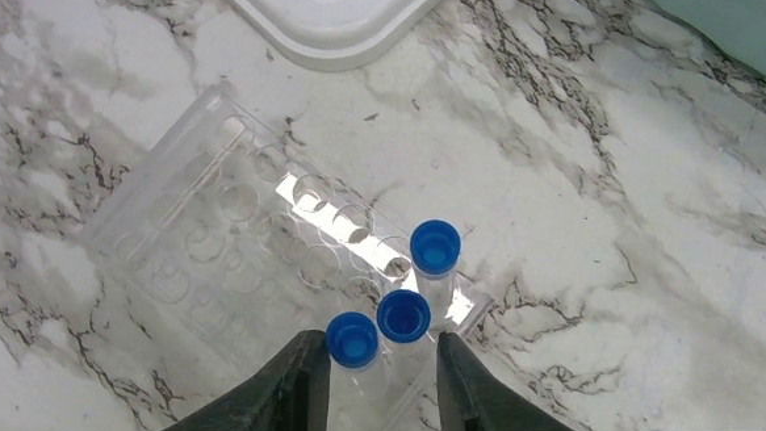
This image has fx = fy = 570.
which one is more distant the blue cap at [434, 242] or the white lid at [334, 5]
The white lid.

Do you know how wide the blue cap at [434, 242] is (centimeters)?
1.3 cm.

